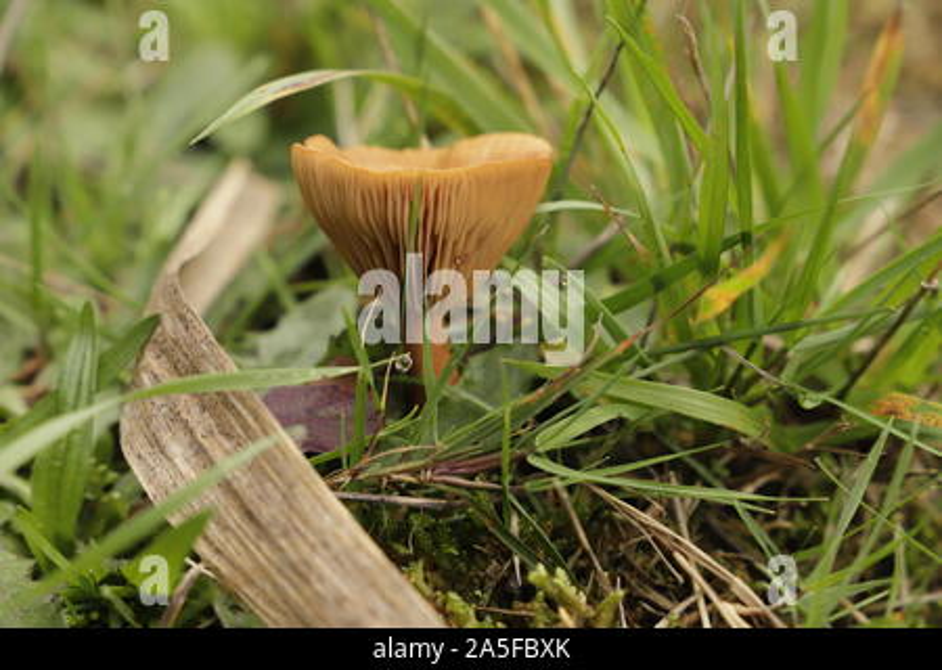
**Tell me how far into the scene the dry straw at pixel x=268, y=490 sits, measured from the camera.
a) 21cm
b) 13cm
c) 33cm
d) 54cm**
a

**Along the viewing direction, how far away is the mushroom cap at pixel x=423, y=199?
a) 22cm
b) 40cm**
a

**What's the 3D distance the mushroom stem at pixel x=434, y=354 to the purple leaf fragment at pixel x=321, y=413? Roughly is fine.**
2cm.

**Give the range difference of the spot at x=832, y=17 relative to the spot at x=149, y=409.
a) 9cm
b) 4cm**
b

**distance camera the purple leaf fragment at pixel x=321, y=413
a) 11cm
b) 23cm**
b

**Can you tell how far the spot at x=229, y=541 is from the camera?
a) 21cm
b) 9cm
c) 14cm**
a

